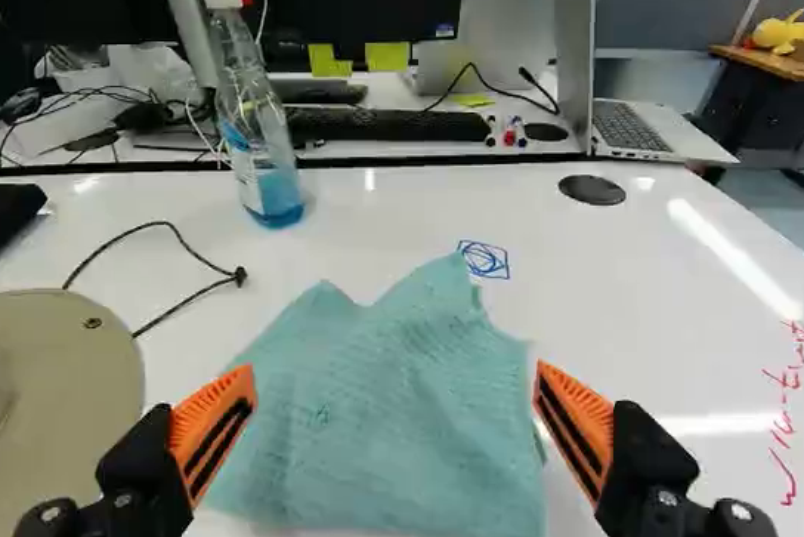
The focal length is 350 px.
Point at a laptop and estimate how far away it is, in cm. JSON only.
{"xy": [628, 111], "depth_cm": 71.4}
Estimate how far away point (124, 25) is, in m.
0.47
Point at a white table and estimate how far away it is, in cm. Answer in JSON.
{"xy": [628, 284], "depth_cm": 35.8}
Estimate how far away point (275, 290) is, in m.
0.35
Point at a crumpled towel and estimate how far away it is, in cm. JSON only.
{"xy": [385, 423], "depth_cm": 22.0}
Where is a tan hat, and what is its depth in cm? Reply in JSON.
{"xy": [39, 417], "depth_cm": 22.2}
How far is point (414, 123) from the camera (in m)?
0.61
